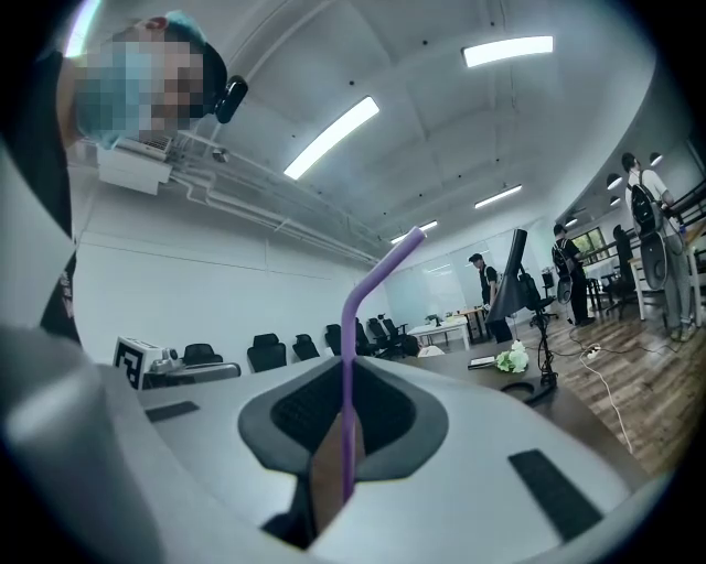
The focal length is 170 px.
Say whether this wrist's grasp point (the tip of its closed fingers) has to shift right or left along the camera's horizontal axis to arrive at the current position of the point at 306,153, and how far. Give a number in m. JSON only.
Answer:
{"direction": "left", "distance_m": 0.478}

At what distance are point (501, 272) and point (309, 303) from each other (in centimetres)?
466.4

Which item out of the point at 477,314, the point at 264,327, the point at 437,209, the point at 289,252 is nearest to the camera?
the point at 264,327

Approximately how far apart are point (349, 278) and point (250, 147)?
133.60 inches

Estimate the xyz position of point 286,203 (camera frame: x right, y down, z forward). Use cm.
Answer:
(-134.6, -153.6, 308.5)

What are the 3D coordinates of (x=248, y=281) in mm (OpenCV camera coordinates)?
(-1543, 43, 2244)

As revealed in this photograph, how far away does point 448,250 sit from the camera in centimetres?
431.7

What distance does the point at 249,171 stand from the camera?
2175mm

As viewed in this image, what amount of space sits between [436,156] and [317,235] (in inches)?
112.05

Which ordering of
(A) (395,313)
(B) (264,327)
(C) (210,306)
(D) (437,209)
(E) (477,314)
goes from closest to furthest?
(C) (210,306) < (B) (264,327) < (E) (477,314) < (D) (437,209) < (A) (395,313)

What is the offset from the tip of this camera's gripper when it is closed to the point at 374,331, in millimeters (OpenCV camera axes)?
(572, 1298, 4039)

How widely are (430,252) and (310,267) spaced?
346.3 centimetres

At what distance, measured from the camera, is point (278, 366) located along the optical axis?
6.468ft

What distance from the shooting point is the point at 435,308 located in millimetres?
4342

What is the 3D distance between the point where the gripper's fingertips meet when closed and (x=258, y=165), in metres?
2.267

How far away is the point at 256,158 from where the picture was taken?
6.742ft

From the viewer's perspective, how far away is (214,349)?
5.221 feet

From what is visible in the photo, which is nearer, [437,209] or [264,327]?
[264,327]

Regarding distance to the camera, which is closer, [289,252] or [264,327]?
[264,327]

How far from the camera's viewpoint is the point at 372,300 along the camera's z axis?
4700mm

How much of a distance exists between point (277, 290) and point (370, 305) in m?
2.654

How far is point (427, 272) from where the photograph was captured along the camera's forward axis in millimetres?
4614

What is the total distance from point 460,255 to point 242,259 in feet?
16.496

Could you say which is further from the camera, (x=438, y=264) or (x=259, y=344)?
(x=438, y=264)

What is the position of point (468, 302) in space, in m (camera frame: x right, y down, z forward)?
(3.038, 0.626, 3.836)

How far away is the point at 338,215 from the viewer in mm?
3903

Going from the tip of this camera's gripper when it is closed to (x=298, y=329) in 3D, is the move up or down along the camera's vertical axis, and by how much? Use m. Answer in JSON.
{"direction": "down", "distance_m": 0.814}
